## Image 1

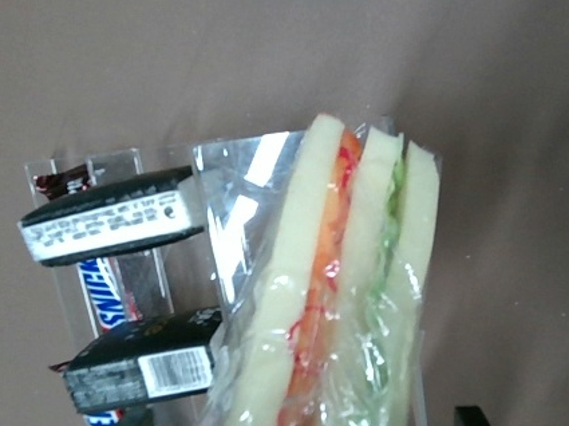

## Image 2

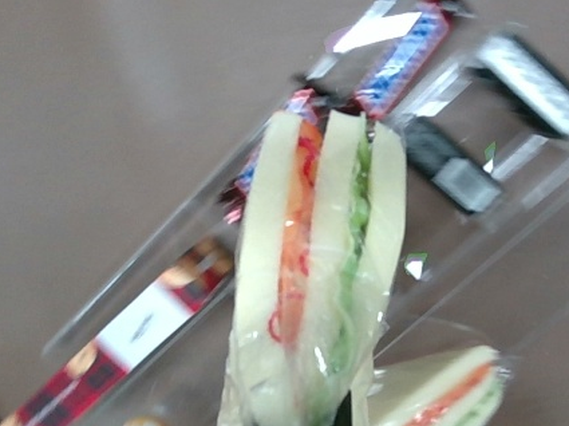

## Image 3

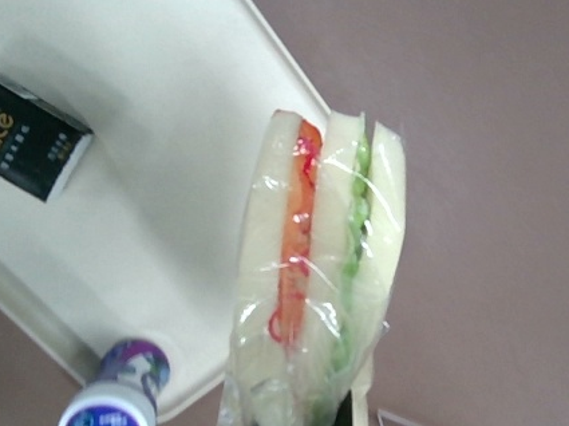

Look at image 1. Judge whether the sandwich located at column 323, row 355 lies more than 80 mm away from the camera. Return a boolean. True
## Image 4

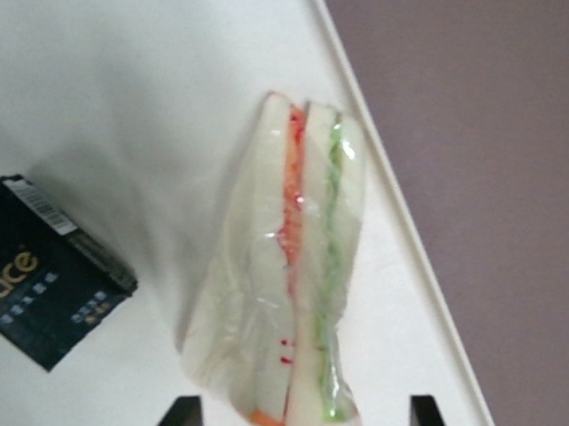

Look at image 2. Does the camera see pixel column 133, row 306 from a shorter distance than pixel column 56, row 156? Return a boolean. True
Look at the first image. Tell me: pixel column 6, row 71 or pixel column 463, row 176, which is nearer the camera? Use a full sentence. Out of pixel column 6, row 71 and pixel column 463, row 176, closest to the camera is pixel column 463, row 176.
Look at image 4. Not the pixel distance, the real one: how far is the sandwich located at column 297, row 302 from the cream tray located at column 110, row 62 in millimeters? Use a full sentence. The real-world distance between the sandwich located at column 297, row 302 and the cream tray located at column 110, row 62 is approximately 141 mm.
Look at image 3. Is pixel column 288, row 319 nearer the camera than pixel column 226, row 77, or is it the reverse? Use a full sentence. Of the two, pixel column 288, row 319 and pixel column 226, row 77, the one nearest the camera is pixel column 288, row 319.
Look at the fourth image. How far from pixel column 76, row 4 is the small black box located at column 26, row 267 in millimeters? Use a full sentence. The segment joining the small black box located at column 26, row 267 and pixel column 76, row 4 has a length of 118 mm.
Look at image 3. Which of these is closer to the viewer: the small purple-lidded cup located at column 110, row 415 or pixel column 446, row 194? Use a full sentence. The small purple-lidded cup located at column 110, row 415 and pixel column 446, row 194 differ in depth, and the closer of them is the small purple-lidded cup located at column 110, row 415.
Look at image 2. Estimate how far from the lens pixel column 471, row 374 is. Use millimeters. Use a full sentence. Relative to the camera, pixel column 471, row 374 sits at a depth of 310 mm.
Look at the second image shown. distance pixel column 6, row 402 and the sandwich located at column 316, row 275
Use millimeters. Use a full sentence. Going straight from pixel column 6, row 402 to the sandwich located at column 316, row 275 covers 597 mm.
